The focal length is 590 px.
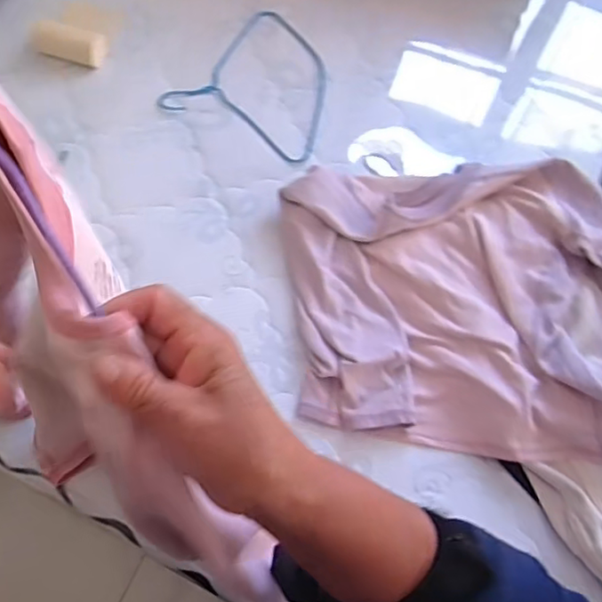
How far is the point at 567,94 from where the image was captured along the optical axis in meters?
2.07

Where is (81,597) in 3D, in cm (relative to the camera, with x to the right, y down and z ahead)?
(-40.1, 53.3, 99.1)

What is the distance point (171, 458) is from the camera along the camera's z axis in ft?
0.84

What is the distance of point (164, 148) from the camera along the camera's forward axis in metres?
0.97

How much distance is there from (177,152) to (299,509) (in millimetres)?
816

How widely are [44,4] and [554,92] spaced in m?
1.64

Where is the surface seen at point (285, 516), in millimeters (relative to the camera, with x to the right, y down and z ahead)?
(-9, 93, 254)

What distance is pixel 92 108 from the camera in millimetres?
1001

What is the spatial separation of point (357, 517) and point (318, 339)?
58.5cm

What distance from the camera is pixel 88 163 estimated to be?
0.93 meters

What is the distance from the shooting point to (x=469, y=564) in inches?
10.71

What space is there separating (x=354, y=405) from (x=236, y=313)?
0.700 feet

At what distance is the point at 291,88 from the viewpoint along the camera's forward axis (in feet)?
3.46

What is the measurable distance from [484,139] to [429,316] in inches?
13.93

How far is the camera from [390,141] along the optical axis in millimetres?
1079

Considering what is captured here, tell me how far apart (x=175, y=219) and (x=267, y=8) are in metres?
0.48

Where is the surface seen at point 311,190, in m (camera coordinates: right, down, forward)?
(0.003, -0.164, 0.915)

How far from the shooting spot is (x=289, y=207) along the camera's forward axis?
91.3 centimetres
